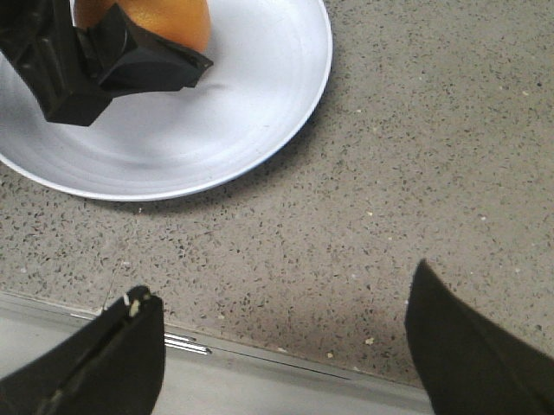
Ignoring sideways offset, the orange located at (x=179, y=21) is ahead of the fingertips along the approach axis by 6in.
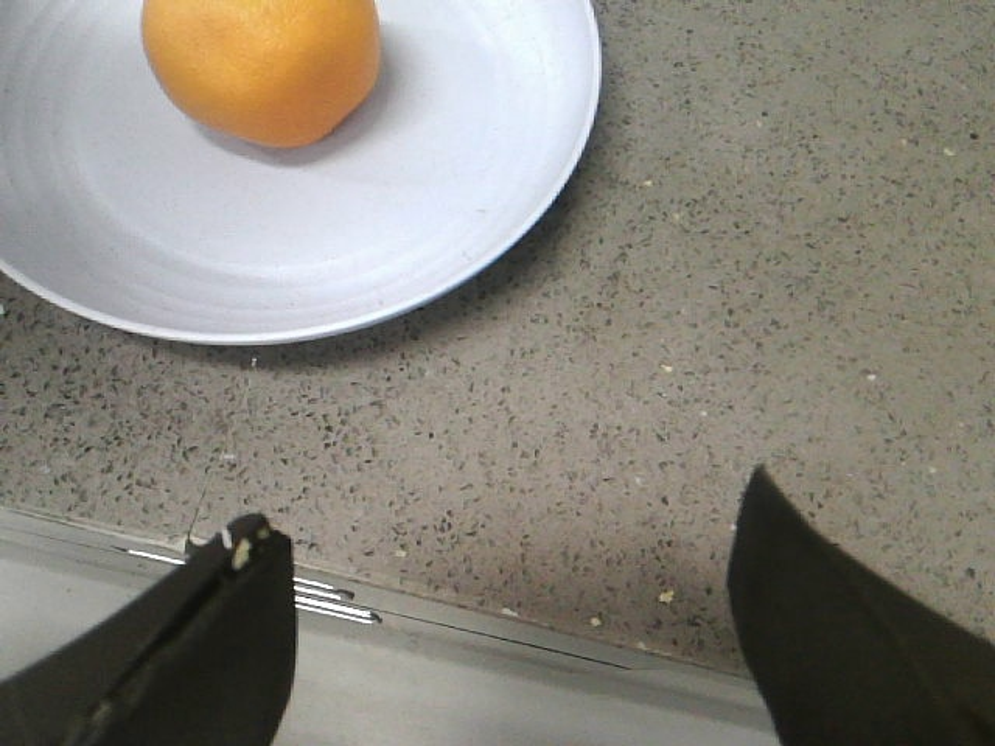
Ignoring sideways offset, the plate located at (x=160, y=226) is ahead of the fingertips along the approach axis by 6in.
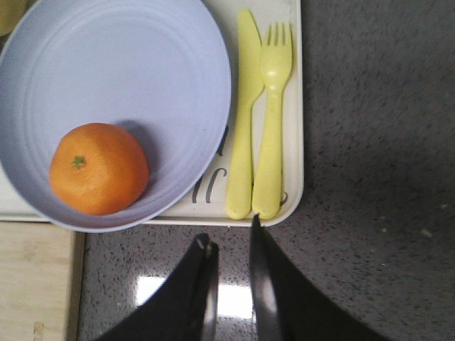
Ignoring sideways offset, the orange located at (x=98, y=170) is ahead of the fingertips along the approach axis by 5in.
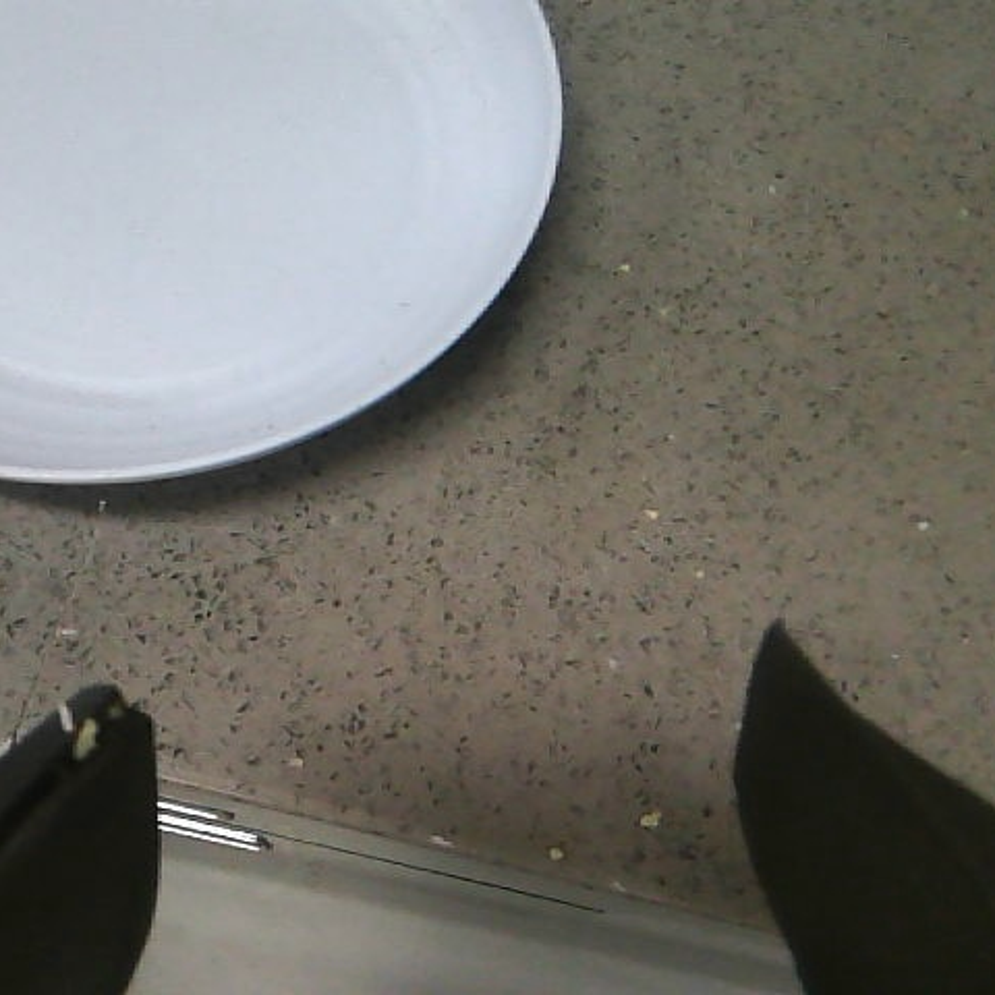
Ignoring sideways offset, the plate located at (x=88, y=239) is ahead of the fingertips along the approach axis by 7in.
